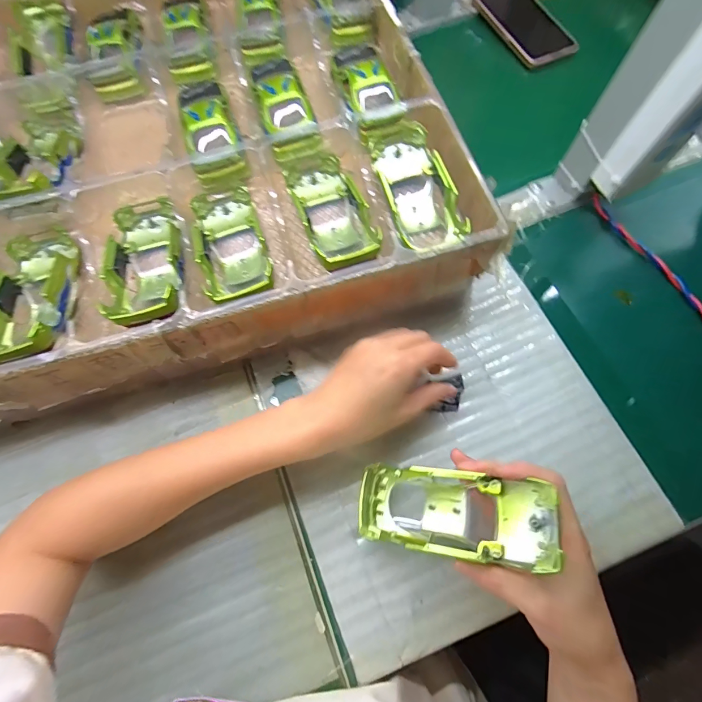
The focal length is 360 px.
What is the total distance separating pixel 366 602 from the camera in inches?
10.65

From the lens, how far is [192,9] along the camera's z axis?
0.39 m

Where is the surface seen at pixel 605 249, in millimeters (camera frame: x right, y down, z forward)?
(278, -110, 390)

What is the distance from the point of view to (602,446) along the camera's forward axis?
301mm

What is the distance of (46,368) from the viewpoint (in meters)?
0.25

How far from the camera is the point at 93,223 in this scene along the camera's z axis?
1.103 ft

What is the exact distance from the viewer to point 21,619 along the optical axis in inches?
7.51

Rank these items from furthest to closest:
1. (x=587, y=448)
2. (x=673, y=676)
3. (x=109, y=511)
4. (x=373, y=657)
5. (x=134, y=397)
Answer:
(x=673, y=676), (x=134, y=397), (x=587, y=448), (x=373, y=657), (x=109, y=511)

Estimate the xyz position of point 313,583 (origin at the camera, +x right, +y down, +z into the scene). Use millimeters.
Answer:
(-29, 182, 279)

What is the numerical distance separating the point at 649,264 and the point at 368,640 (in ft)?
1.41

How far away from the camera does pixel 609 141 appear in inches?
12.57

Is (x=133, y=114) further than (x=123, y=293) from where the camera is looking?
Yes

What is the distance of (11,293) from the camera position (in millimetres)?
295

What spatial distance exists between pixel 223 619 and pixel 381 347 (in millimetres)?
243

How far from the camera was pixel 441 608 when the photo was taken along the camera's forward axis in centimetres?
26.7

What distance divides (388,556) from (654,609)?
1042mm

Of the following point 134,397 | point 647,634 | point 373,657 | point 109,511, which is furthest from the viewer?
point 647,634

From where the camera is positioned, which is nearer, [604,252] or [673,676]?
[604,252]

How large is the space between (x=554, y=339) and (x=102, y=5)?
0.60 metres

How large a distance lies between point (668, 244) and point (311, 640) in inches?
20.14

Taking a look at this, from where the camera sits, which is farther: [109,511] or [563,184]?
[563,184]

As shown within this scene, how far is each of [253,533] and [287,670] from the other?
9.6 centimetres

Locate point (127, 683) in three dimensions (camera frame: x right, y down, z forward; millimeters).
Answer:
(-162, 241, 259)
